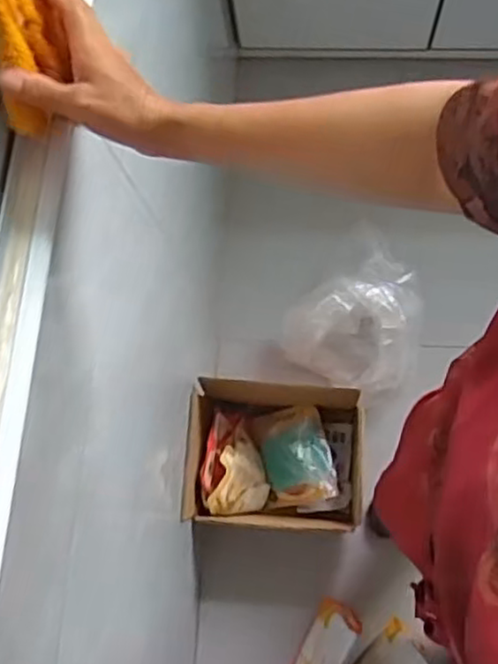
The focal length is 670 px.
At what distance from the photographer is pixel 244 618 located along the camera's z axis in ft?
4.629

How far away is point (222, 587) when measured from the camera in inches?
55.98

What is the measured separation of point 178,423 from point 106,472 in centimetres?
15.8

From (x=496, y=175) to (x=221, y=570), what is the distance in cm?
122.0

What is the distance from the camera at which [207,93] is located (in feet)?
5.485

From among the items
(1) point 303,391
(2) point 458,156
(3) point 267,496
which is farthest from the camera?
(3) point 267,496

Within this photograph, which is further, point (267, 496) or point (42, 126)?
point (267, 496)

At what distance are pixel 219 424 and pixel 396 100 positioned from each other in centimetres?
101.3

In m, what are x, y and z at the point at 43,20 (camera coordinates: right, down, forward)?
(-0.155, -0.235, 0.488)

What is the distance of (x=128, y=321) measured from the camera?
1.308m

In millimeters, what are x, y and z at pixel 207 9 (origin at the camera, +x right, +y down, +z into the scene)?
(-93, -723, 1426)

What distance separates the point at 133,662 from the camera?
1240 millimetres

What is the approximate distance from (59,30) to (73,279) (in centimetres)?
78.9

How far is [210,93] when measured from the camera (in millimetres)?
1675

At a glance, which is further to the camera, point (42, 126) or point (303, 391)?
point (303, 391)

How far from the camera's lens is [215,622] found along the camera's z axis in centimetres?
139.2

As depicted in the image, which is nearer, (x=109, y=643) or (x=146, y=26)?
(x=109, y=643)

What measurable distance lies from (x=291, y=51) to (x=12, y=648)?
4.377ft

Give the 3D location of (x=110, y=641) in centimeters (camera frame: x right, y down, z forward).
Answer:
(-22.8, 50.9, 122.2)

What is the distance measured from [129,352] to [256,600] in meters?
0.561

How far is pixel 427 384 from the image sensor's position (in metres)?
1.379

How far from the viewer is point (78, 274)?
125.3 centimetres

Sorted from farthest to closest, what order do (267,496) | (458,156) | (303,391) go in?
(267,496) → (303,391) → (458,156)
